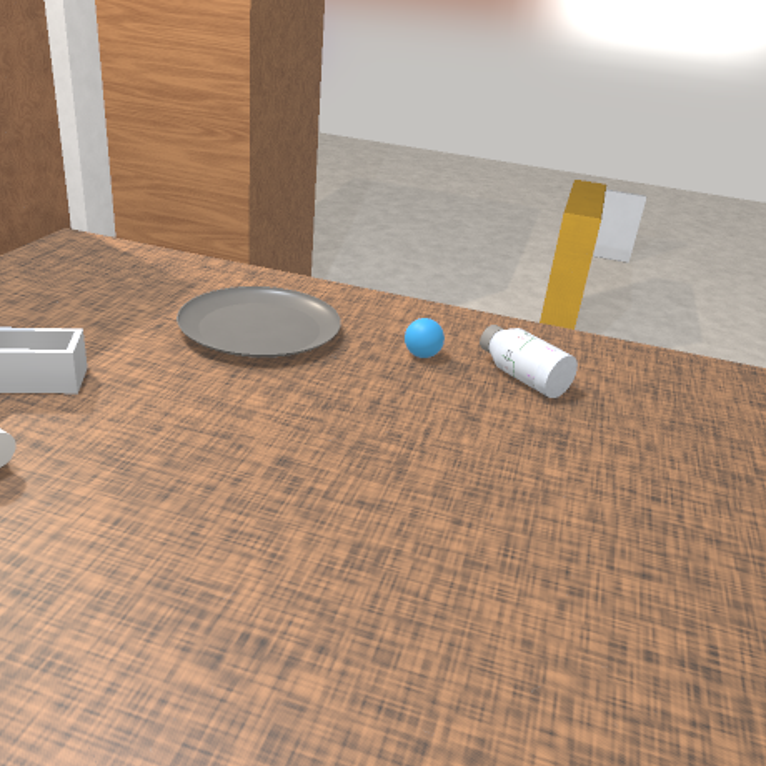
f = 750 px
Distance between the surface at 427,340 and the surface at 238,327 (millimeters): 211
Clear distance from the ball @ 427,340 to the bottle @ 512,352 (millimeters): 39
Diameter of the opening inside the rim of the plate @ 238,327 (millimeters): 176
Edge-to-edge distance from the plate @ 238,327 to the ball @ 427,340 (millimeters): 73
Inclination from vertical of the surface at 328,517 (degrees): 90
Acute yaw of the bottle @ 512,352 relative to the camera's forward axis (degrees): 41
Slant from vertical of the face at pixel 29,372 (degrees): 0
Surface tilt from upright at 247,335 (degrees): 90
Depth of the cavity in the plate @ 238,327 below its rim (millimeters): 12
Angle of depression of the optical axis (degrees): 29
